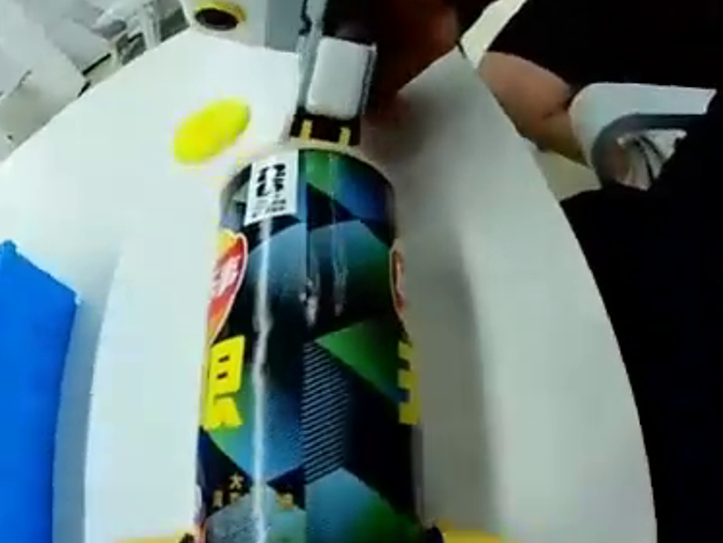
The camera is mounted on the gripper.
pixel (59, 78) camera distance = 111.1 inches.
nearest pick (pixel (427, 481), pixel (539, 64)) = Pixel (427, 481).
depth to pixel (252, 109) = 12.0 inches.
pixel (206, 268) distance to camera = 8.7 inches.
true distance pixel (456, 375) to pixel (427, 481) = 1.7 inches.
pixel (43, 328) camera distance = 8.1 inches.
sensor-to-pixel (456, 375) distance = 6.0 inches.
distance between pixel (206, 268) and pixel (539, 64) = 28.0 inches.
